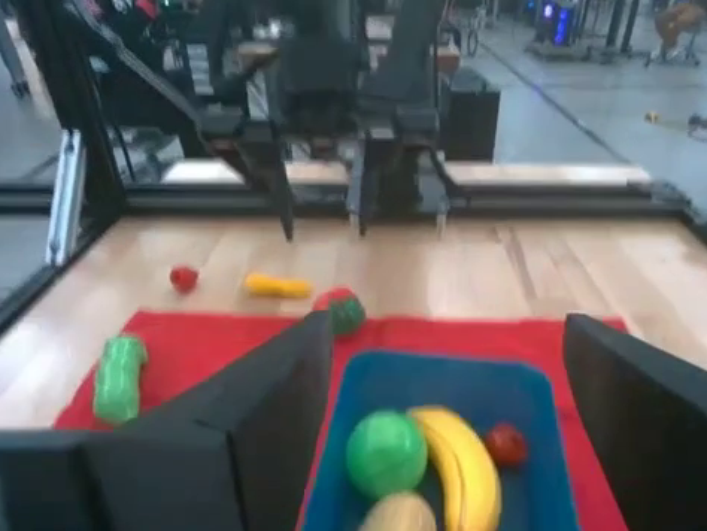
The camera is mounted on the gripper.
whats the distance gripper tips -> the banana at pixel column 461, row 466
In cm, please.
about 19.8 centimeters
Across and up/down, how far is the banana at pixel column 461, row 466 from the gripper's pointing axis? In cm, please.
right by 2.5 centimeters, down by 15.1 centimeters
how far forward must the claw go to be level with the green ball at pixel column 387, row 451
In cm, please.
about 12.1 centimeters
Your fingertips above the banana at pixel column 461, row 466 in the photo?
yes
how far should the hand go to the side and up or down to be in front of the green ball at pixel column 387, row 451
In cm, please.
left by 1.8 centimeters, down by 13.7 centimeters
